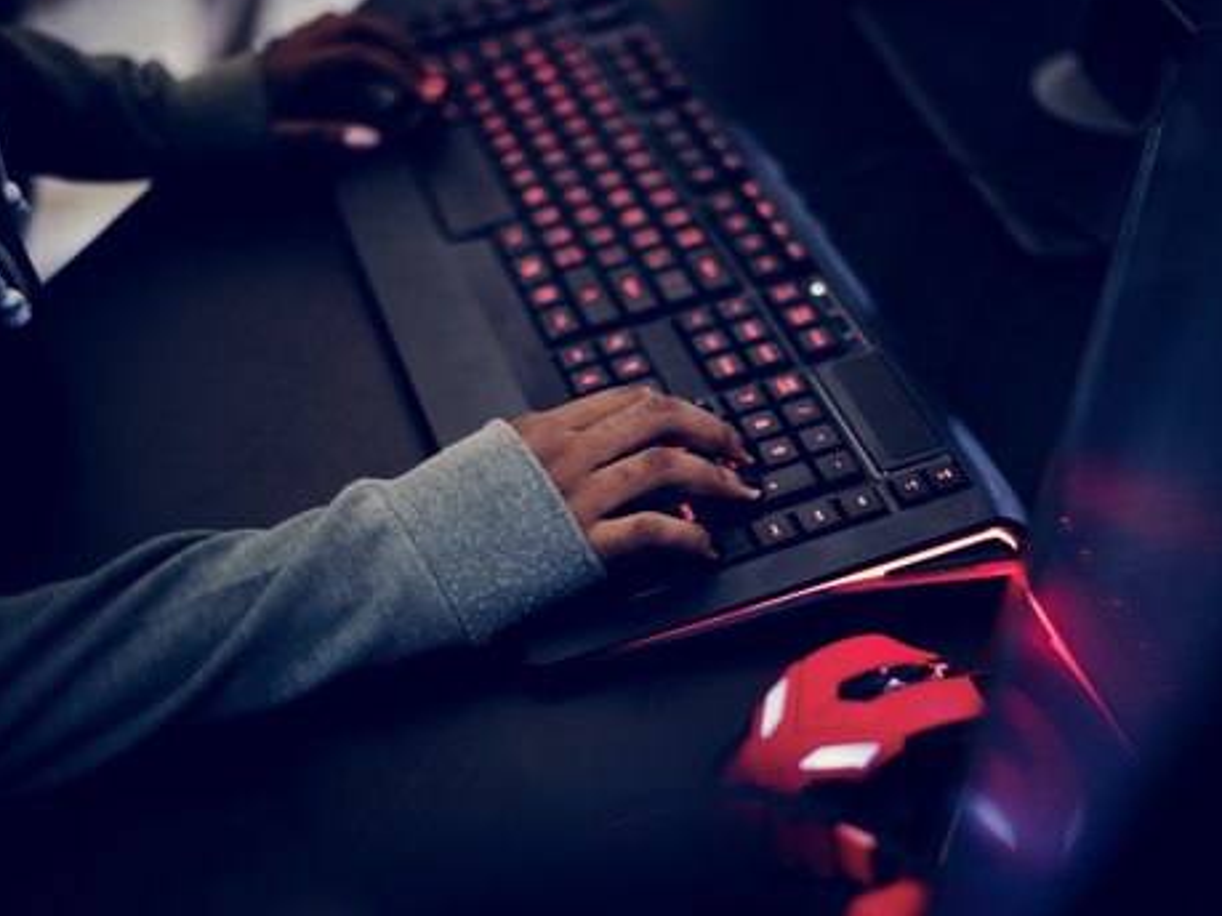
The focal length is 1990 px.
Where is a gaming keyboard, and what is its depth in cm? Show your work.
Position in the image: (664, 307)
Endpoints: (419, 14), (882, 573)
Apparent span = sqrt((882 - 419)^2 + (573 - 14)^2) = 726 px
Real span ≈ 37.1 cm
Depth = focal length * real span / apparent span = 1990 * 37.1 / 726 = 101.7 cm
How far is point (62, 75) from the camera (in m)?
1.120
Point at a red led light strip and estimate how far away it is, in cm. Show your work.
Position in the image: (863, 581)
Endpoints: (608, 651), (1018, 544)
Apparent span = sqrt((1018 - 608)^2 + (651 - 544)^2) = 424 px
Real span ≈ 18.9 cm
Depth = focal length * real span / apparent span = 1990 * 18.9 / 424 = 88.7 cm
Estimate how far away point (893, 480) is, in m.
0.916
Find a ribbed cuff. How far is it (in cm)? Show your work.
Position in the image: (493, 531)
Endpoints: (437, 454), (549, 603)
Apparent span = sqrt((549 - 437)^2 + (603 - 454)^2) = 186 px
Real span ≈ 8.1 cm
Depth = focal length * real span / apparent span = 1990 * 8.1 / 186 = 86.7 cm
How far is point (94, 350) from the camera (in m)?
1.021
